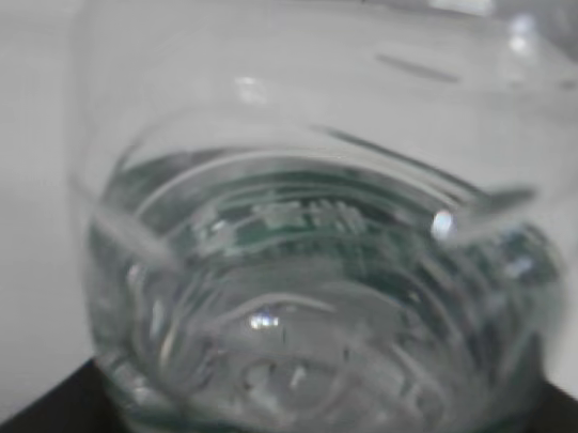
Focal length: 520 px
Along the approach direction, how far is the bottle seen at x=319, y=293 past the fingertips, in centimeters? ~6.4 centimeters
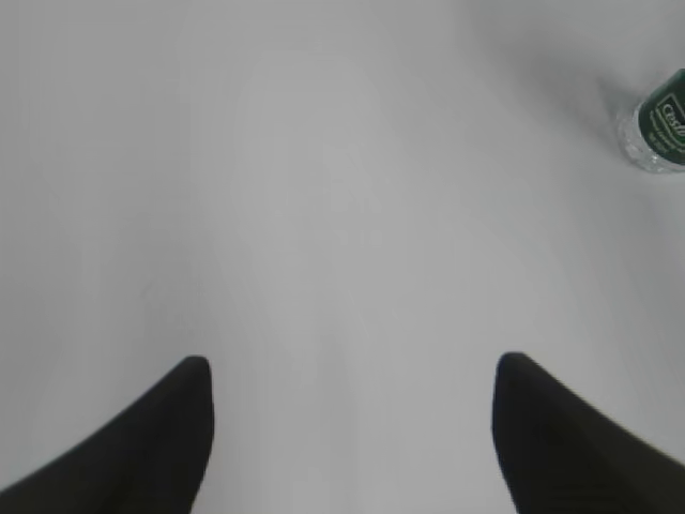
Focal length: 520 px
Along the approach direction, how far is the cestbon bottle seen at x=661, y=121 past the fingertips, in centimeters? ~25.9 centimeters
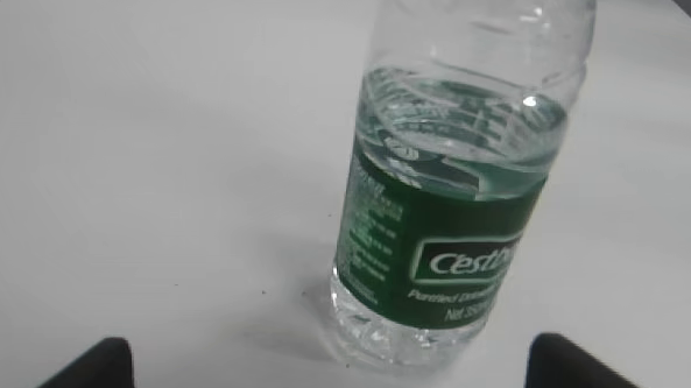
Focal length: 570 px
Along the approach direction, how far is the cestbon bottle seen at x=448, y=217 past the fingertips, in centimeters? ~5.0 centimeters
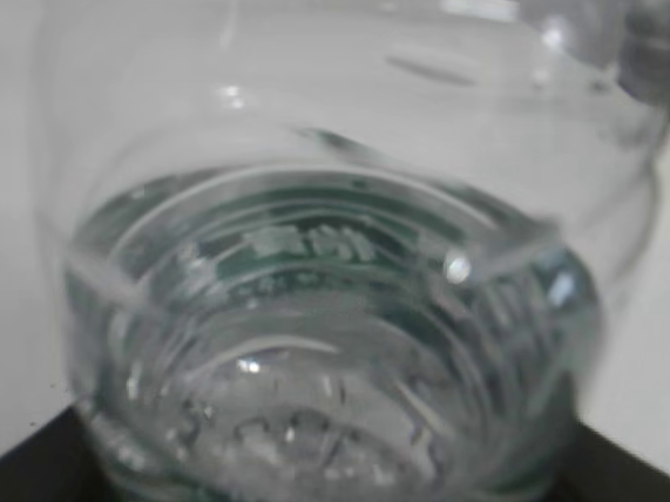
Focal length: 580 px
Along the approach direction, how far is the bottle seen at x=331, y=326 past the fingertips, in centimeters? ~6.4 centimeters
